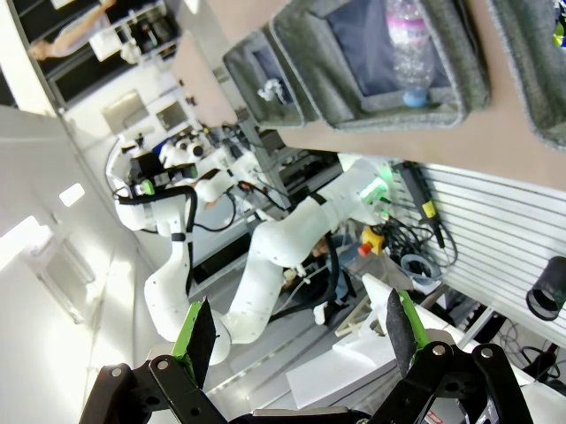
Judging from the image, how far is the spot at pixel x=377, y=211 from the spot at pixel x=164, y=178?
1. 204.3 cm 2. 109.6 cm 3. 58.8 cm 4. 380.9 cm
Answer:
3
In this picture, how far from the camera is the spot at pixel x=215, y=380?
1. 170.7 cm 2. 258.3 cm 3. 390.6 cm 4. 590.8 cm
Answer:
3
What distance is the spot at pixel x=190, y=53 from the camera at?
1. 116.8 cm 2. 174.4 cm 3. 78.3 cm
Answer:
2
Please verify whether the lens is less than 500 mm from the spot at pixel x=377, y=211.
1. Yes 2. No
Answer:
2
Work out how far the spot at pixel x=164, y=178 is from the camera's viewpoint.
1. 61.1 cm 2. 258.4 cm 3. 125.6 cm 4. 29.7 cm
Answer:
1
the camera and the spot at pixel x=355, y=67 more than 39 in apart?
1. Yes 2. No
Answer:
2
